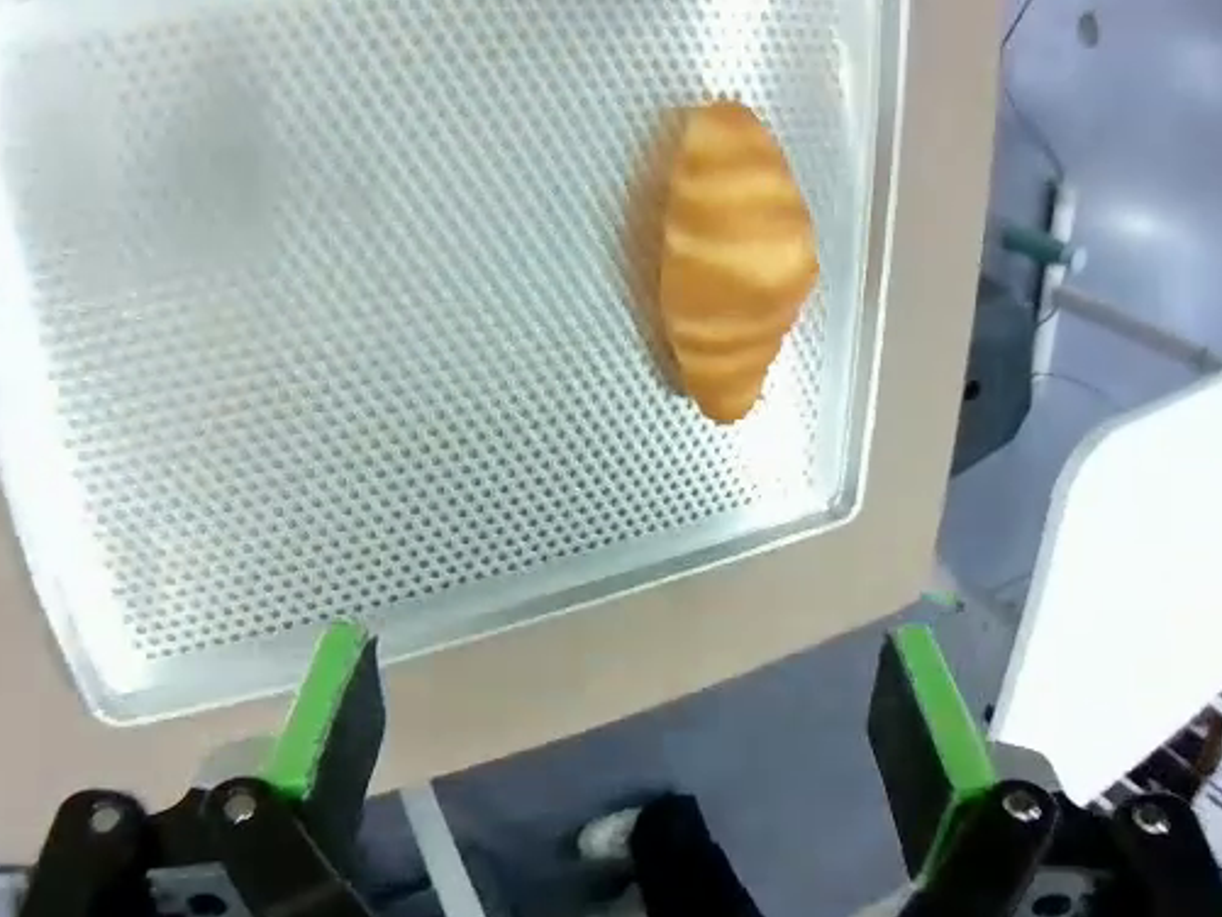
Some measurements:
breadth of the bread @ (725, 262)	6cm.
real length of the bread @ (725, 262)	13cm.
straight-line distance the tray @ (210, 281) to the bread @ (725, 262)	20cm.
